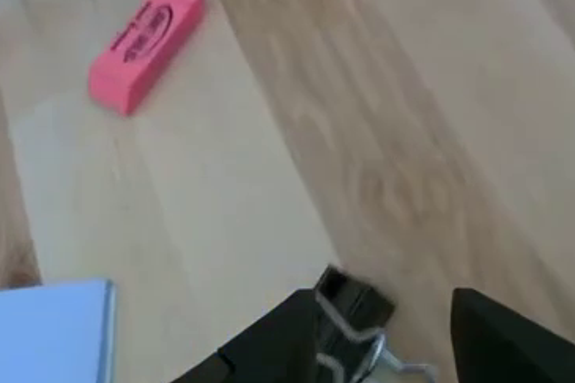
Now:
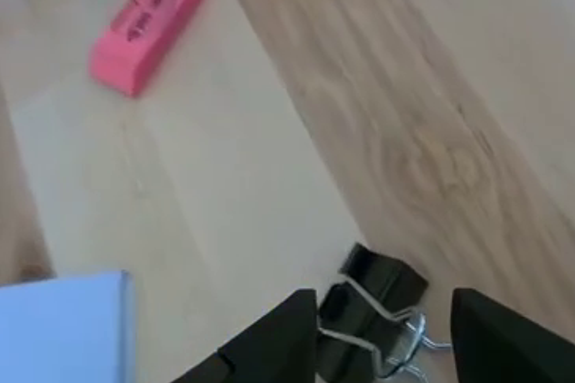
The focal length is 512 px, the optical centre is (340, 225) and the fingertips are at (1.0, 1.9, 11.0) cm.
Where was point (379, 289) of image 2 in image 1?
[347, 310]
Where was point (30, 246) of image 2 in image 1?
[20, 254]
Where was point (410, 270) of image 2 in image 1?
[376, 293]
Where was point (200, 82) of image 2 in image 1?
[191, 104]
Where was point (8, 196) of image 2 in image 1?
[2, 204]
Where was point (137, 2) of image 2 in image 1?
[136, 25]
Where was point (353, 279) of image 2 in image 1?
[325, 298]
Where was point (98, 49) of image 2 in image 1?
[95, 69]
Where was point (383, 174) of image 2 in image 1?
[360, 199]
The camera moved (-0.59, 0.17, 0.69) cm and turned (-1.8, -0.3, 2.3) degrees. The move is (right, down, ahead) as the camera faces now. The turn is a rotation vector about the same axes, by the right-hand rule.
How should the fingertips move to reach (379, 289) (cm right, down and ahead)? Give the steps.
Same point in image 1: (347, 310)
Lens distortion: small
Without the rotation = (347, 310) rotated by (1.8, 0.3, -2.3) degrees = (353, 293)
Shift in x = 353 - 379 = -26 px
Pixels from centre = 353 - 340 = 13 px
Depth = (focal length * move right - pixels from centre * move ahead) / shift = (512 * (-0.59) - 13 * 0.69) / (-26) = (-302.08 - 8.97) / (-26) = -311.05 / (-26) = 12.0 cm
Right of the camera = (x - centre x) * depth / focal length = (379 - 340) * 12.0 / 512 = 0.9 cm
Down from the camera = (y - centre y) * depth / focal length = (289 - 225) * 12.0 / 512 = 1.5 cm
From the fingertips = (right, down, depth) - fingertips = (0.9, 1.5, 12.0) - (1.0, 1.9, 11.0) = (-0.1, -0.4, 1.0) cm
Between the fingers? maybe
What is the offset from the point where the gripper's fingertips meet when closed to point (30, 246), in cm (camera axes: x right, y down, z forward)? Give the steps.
Same point in image 1: (20, 254)
Lens distortion: small
Without the rotation = (20, 254) rotated by (1.8, 0.3, -2.3) degrees = (25, 251)
Shift in x = 25 - 30 = -5 px, too small to triangulate
Depth ≈ 15.6 cm
Right of the camera = (x - centre x) * depth / focal length = (30 - 340) * 15.6 / 512 = -9.4 cm
Down from the camera = (y - centre y) * depth / focal length = (246 - 225) * 15.6 / 512 = 0.6 cm
From the fingertips = (right, down, depth) - fingertips = (-9.4, 0.6, 15.6) - (1.0, 1.9, 11.0) = (-10.4, -1.3, 4.6) cm
Between the fingers? no
